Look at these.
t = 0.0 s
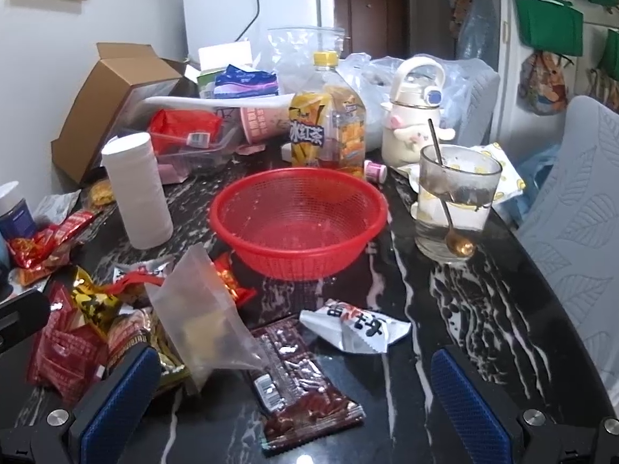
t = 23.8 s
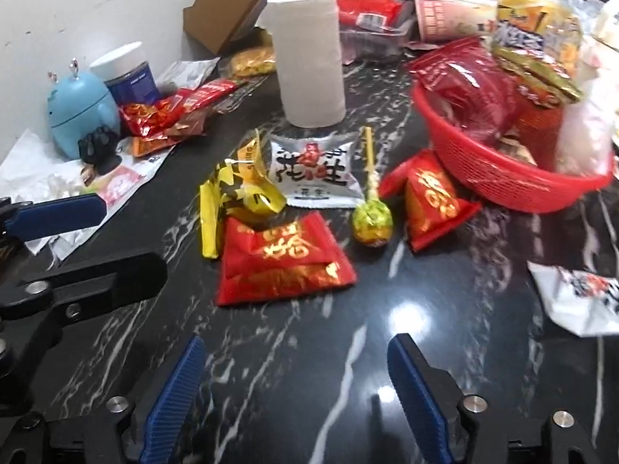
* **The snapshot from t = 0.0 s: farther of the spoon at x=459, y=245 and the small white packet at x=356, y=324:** spoon
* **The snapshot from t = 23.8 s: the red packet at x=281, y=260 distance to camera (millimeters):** 177
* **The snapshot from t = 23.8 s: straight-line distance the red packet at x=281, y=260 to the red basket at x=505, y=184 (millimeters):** 150
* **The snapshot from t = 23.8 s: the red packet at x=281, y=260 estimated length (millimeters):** 71
